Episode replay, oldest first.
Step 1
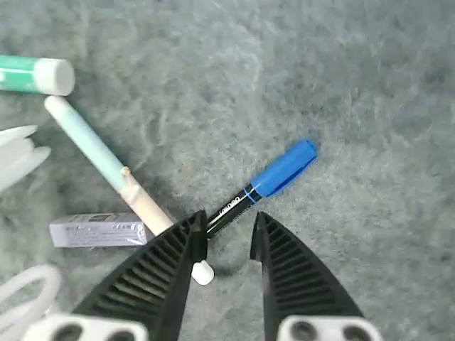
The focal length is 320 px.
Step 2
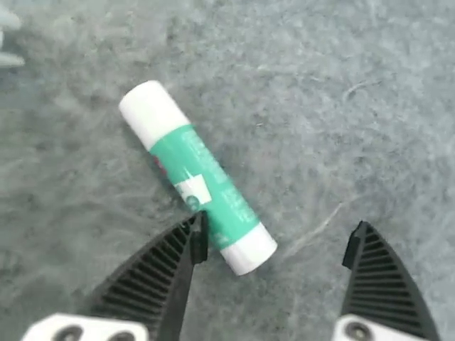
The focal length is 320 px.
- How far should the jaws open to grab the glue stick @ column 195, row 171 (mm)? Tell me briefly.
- Roughly 20 mm.
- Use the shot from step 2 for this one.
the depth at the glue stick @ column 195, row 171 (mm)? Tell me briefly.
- It's roughly 123 mm from the lens.
